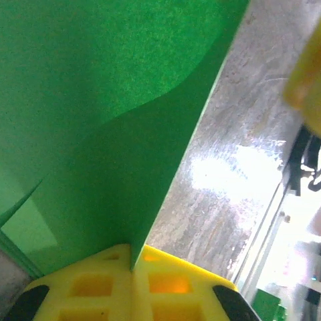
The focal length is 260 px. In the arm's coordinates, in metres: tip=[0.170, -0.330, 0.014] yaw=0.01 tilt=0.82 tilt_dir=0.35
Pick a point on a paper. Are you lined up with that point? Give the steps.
Paper: pixel (76, 100)
Going straight down, the gripper lands at: (122, 255)
Offset right in the image ~ -0.020 m
Offset up in the image ~ 0.055 m
Image right, in the arm's axes = (cos(yaw), sin(yaw)) = (cos(0.01), sin(0.01)) = (1.000, 0.010)
Image up, in the arm's axes = (-sin(yaw), cos(yaw)) = (-0.010, 1.000)
Move = offset right * image right + offset up * image up = -0.020 * (1.000, 0.010) + 0.055 * (-0.010, 1.000) = (-0.021, 0.055) m
New position = tip + move = (0.170, -0.330) + (-0.021, 0.055) = (0.149, -0.275) m
Distance to move = sqrt((-0.021)**2 + 0.055**2) = 0.059 m
Lined up (within 0.02 m)? 0.059 >= 0.02, so no
